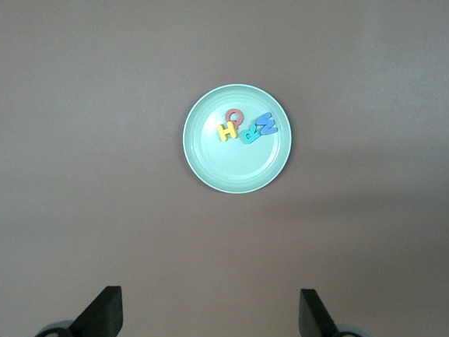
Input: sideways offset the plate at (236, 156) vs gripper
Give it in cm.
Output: 2.1 cm right, roughly.
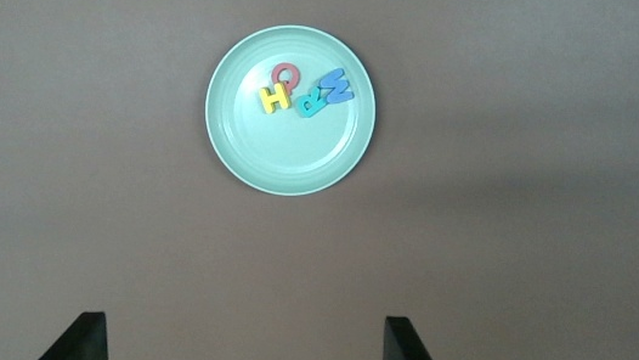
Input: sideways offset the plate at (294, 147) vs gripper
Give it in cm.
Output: 3.2 cm right, roughly.
